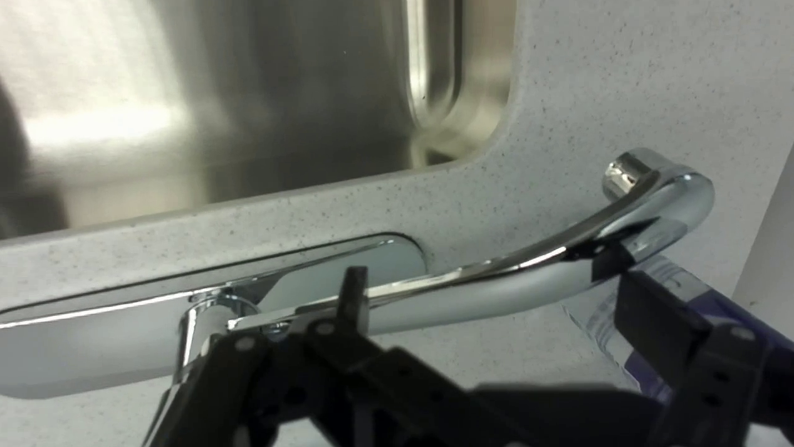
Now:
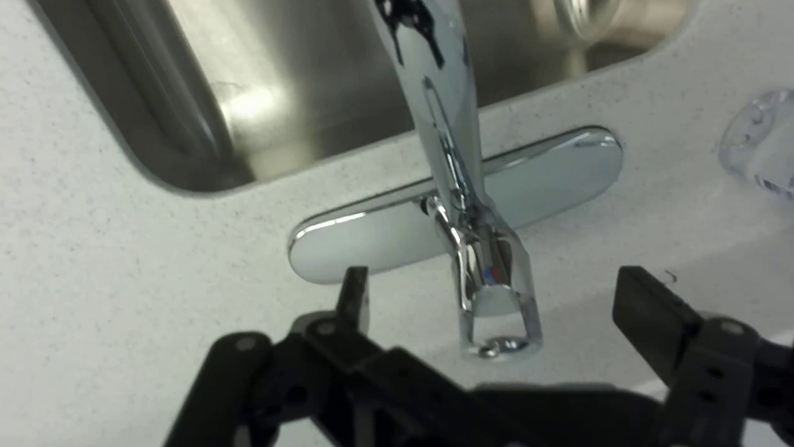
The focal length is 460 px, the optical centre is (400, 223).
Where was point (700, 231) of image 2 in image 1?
[520, 351]
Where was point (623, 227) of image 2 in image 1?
[435, 343]
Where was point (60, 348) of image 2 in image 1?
out of view
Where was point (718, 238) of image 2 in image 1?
[539, 360]
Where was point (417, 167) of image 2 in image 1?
[164, 259]
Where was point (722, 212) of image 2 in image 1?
[542, 333]
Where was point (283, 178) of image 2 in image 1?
out of view
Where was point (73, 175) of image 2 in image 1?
out of view
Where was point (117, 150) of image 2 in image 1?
out of view
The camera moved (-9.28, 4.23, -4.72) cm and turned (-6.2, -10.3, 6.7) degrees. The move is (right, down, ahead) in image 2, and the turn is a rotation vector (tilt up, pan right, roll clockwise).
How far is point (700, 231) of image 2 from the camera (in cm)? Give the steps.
In image 1: (520, 351)
Lens distortion: small
Without the rotation = (520, 351) rotated by (6.2, 10.3, -6.7) degrees = (622, 285)
Parallax in x = 622 − 700 = -78 px
Pixels from centre = 622 − 400 = 222 px
Depth = (focal length × move right − pixels from centre × move ahead) ÷ parallax = (460 × (-9.28) − 222 × (-4.72)) ÷ (-78) = (-4268.8 − (-1047.84)) ÷ (-78) = -3220.96 ÷ (-78) = 41.3 cm
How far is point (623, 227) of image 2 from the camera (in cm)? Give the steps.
In image 1: (435, 343)
Lens distortion: small
Without the rotation = (435, 343) rotated by (6.2, 10.3, -6.7) degrees = (530, 284)
Parallax in x = 530 − 623 = -93 px
Pixels from centre = 530 − 400 = 130 px
Depth = (focal length × move right − pixels from centre × move ahead) ÷ parallax = (460 × (-9.28) − 130 × (-4.72)) ÷ (-93) = (-4268.8 − (-613.6)) ÷ (-93) = -3655.2 ÷ (-93) = 39.3 cm
